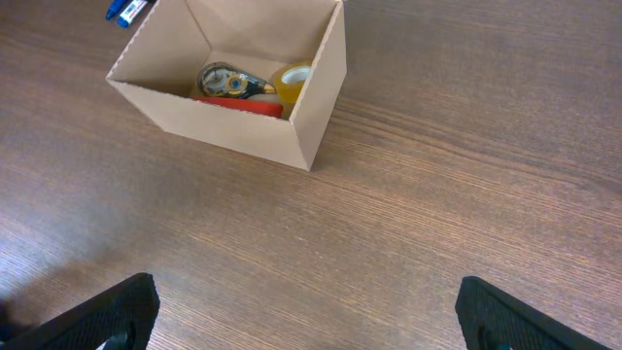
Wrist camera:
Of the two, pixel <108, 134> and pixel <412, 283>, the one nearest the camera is pixel <412, 283>.
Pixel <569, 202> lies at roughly 29.0 cm from the camera.
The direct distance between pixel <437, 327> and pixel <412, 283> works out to 4.0 cm.
